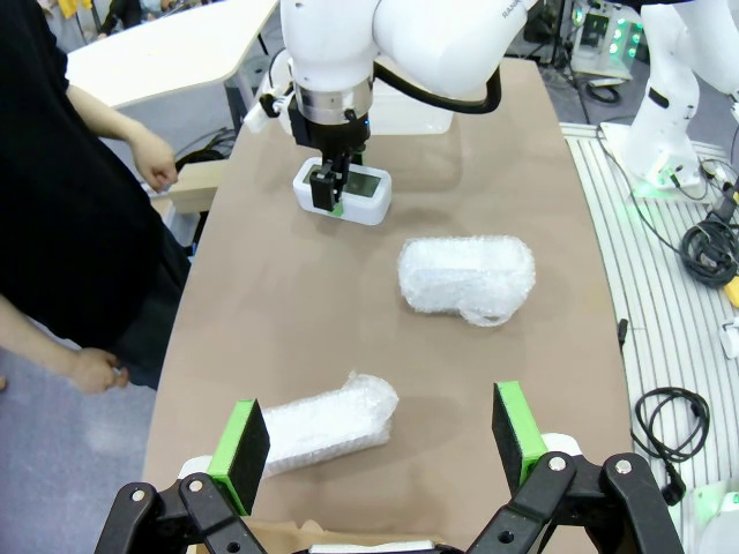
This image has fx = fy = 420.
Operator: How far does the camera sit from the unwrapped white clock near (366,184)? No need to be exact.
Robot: 58 cm
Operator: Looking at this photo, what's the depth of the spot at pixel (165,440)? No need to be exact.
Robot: 46 cm
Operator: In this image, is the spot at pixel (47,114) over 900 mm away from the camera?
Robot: No
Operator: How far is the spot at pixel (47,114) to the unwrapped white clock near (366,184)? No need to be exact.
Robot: 48 cm
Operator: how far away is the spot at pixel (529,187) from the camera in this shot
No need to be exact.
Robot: 62 cm
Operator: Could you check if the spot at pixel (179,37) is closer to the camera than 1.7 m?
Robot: Yes
